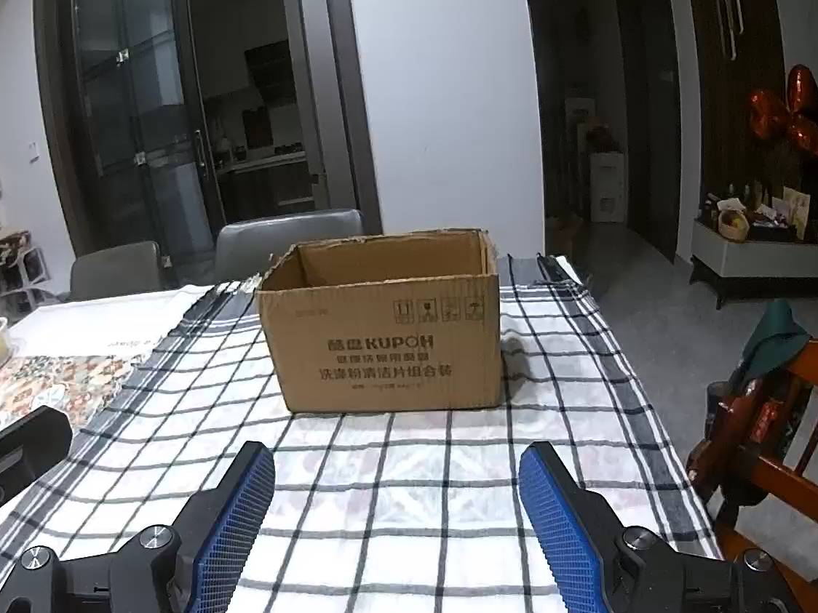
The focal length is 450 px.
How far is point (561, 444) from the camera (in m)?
0.389
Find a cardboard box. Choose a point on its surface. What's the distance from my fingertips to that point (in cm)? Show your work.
Where the fingertips would meet: pixel (400, 450), depth ≈ 12.9 cm
Cardboard box: pixel (372, 322), depth ≈ 41.3 cm
Forward = object depth − fingertip depth = 41.3 − 12.9 = 28.4 cm
Right of the fingertips ≈ -2.4 cm
Down from the fingertips ≈ -4.0 cm
Total distance = √(forward² + right² + down²) = √(28.4² + (-2.4)² + (-4.0)²) = 28.8 cm
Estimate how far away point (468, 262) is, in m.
0.524
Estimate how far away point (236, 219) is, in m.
3.620
